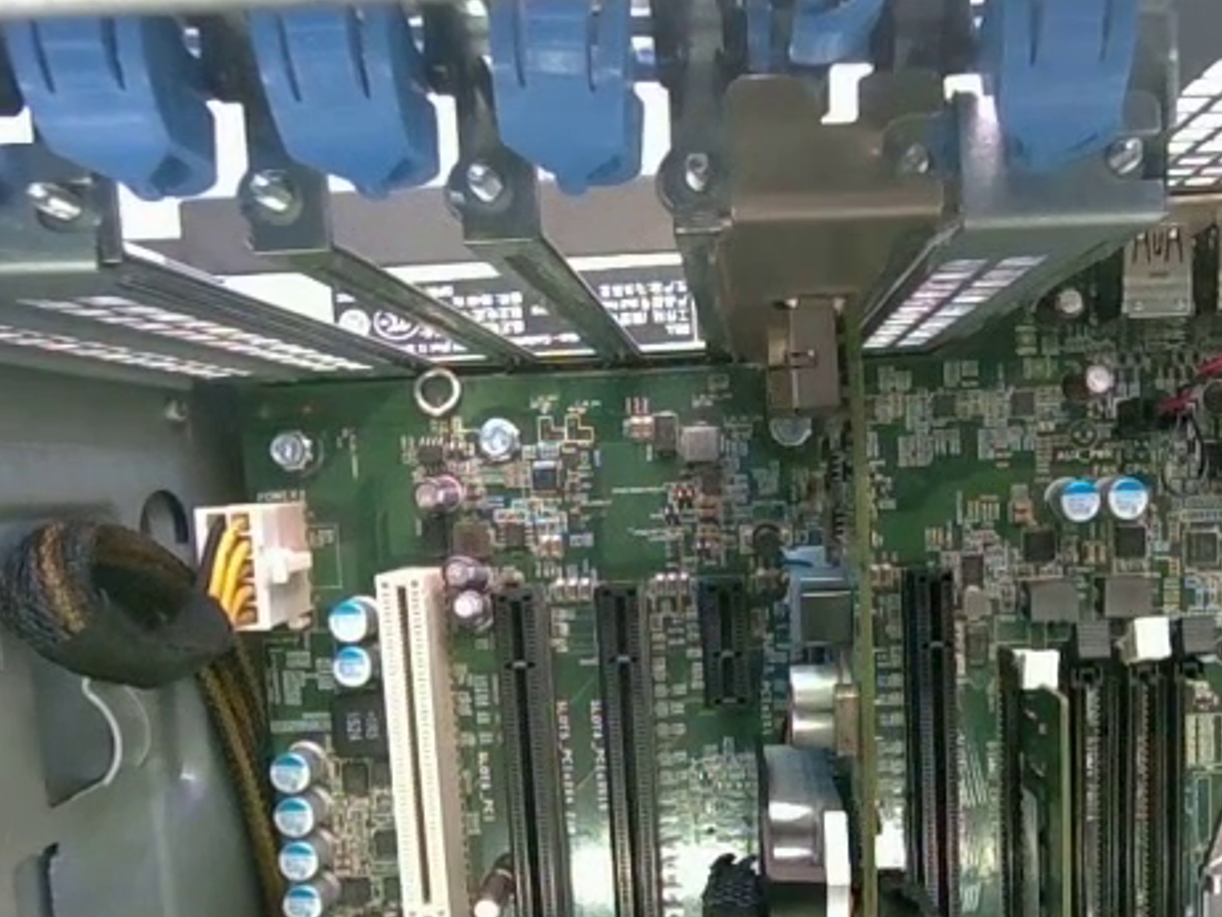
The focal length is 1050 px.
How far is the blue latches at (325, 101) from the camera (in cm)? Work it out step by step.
Physical size ≈ 1.2 cm
Edges: (274, 117), (414, 76)
Size in pixels = √((414 − 274)² + (117 − 76)²) = 146 px
Distance from the camera = focal length × physical size ÷ size in pixels = 1050 × 1.2 ÷ 146 = 8.6 cm
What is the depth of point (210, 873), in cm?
20.0
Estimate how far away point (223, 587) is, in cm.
18.2
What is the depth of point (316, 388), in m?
0.206
